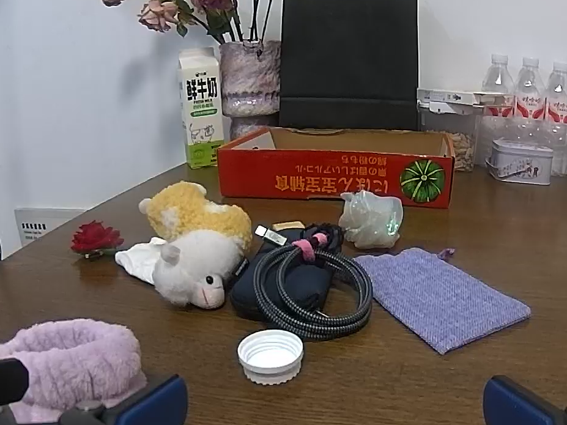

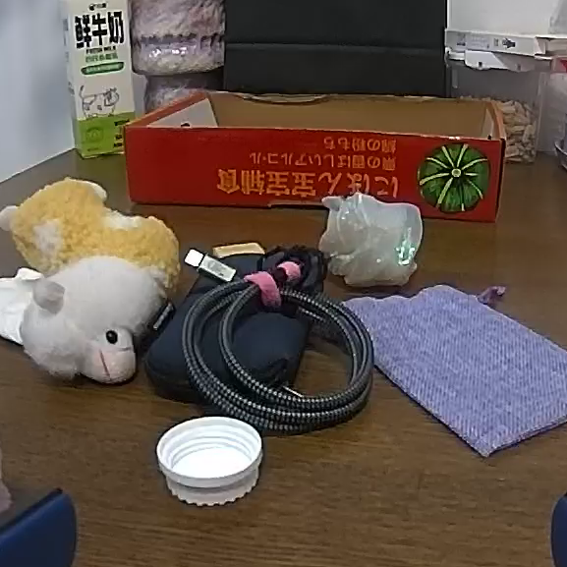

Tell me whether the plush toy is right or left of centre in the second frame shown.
left
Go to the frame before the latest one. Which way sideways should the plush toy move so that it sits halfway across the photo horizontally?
right
